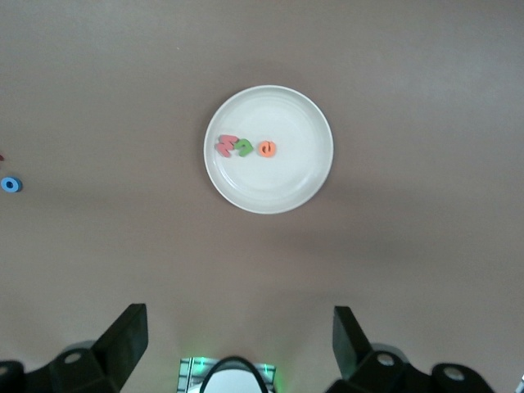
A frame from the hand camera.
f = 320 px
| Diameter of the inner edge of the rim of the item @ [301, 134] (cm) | 19.0 |
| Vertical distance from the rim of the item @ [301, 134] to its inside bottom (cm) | 2.0 |
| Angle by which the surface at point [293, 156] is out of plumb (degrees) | 89 |
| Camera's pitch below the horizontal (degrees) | 71 |
